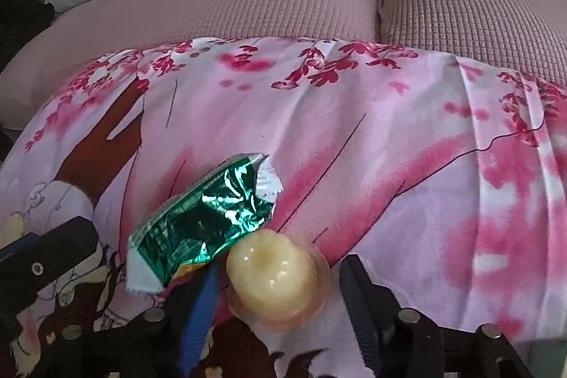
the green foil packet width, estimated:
1 inch
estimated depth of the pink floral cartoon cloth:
5 inches
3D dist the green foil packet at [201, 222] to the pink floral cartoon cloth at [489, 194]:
5 inches
